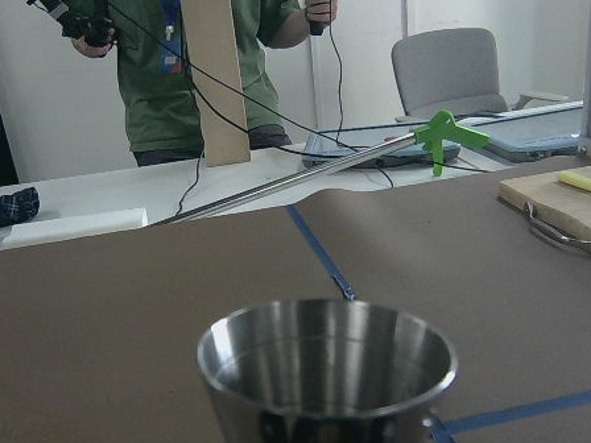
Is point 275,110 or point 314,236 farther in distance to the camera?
point 275,110

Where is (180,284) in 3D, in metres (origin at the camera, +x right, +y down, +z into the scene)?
(-0.101, 0.055, 0.534)

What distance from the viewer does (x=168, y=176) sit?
1240 millimetres

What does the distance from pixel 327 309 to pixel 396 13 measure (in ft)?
8.400

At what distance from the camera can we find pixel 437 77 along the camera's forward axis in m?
2.197

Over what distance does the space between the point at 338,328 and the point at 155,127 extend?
139.2 centimetres

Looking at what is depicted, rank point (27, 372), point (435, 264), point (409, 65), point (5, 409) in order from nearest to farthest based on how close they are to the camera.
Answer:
point (5, 409), point (27, 372), point (435, 264), point (409, 65)

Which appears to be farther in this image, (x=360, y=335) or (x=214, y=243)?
(x=214, y=243)

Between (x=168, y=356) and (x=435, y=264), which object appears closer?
(x=168, y=356)

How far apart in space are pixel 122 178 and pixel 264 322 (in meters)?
1.095

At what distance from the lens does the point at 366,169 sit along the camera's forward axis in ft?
3.759

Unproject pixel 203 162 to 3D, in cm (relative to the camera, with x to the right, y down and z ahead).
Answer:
(-19.8, -12.6, 131.8)

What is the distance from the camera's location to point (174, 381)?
39.8 cm

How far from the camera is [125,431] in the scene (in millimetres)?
356

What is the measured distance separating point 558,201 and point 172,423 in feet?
1.377

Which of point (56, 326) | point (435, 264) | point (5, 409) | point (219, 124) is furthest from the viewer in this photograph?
point (219, 124)

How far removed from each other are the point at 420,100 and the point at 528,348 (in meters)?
1.878

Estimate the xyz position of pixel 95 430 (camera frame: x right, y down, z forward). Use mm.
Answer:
(-119, 125, 359)

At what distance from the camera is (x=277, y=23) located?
1671 mm

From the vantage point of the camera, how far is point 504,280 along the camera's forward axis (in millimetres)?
489

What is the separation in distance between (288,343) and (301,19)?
1515mm

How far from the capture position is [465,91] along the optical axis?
2.256 metres

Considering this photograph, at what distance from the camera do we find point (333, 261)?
547mm
